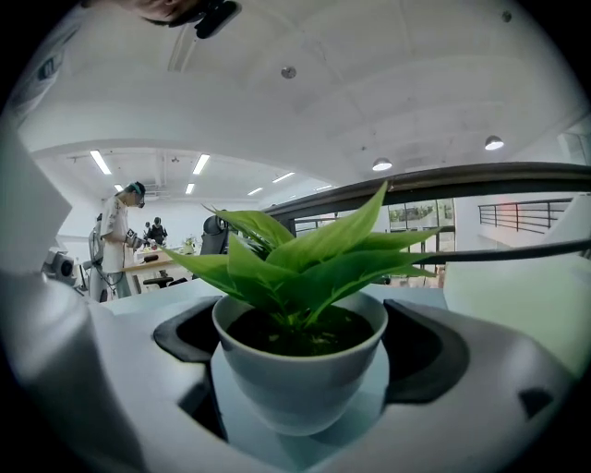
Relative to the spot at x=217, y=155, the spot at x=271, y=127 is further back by 1.7 feet.
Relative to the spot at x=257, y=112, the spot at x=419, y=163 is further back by 7.2 feet.
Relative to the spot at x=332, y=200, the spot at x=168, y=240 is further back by 14.7 feet.
